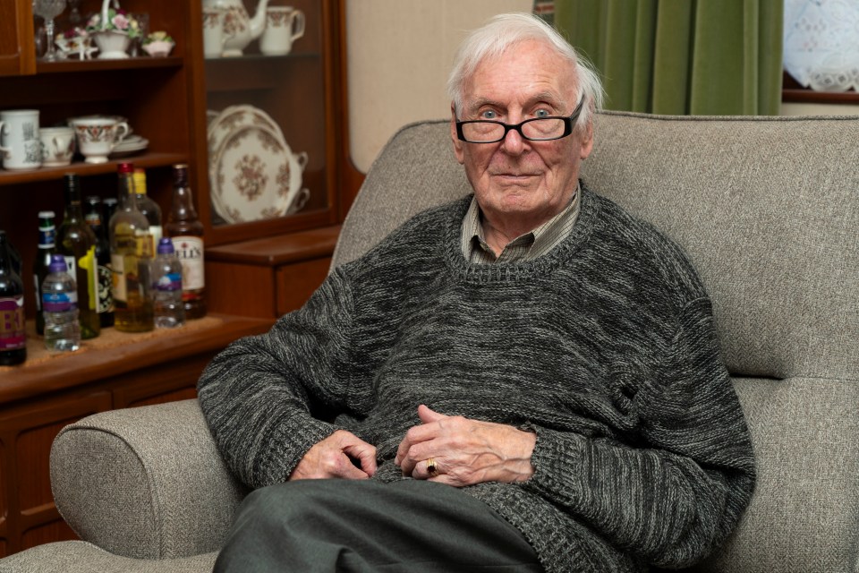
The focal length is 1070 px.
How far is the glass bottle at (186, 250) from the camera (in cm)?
253.9
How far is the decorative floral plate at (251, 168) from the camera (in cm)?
283.2
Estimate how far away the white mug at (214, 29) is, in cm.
266.2
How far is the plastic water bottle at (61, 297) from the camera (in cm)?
223.8
